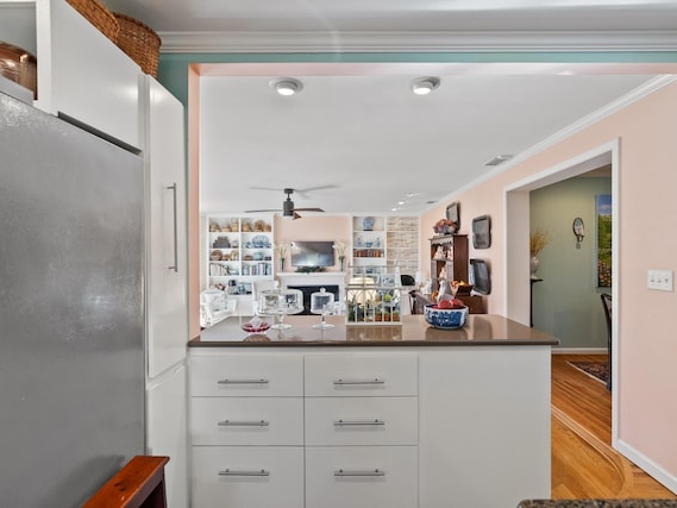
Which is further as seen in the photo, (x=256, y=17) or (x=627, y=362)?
(x=627, y=362)

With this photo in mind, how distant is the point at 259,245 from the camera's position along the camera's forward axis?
26.6 feet

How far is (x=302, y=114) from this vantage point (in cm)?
255

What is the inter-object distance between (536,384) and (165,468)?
166 centimetres

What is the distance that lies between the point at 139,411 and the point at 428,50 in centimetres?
203

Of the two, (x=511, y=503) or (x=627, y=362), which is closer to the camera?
(x=511, y=503)

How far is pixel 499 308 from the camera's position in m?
4.15

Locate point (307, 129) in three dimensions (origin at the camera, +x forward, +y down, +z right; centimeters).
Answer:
(282, -101, -25)

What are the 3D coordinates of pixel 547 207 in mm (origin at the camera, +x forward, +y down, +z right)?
(4697, -633, 2858)

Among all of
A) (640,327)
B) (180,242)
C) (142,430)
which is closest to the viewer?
(142,430)

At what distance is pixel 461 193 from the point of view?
5.41 m

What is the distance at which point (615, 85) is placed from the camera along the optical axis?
212 centimetres

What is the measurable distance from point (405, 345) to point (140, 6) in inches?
76.0

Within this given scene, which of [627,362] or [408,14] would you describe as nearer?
[408,14]

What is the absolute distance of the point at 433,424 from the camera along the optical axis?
161 cm

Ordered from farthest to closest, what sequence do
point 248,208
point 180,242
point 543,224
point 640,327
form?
point 248,208
point 543,224
point 640,327
point 180,242

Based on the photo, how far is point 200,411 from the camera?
162 centimetres

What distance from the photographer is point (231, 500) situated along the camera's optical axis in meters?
1.61

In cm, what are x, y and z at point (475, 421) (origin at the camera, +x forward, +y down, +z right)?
(161, 78, 64)

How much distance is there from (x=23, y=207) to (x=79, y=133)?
274 mm

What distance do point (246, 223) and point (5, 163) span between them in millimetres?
7540

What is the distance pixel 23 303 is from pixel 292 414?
3.75 feet

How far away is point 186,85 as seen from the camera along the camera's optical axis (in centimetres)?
175
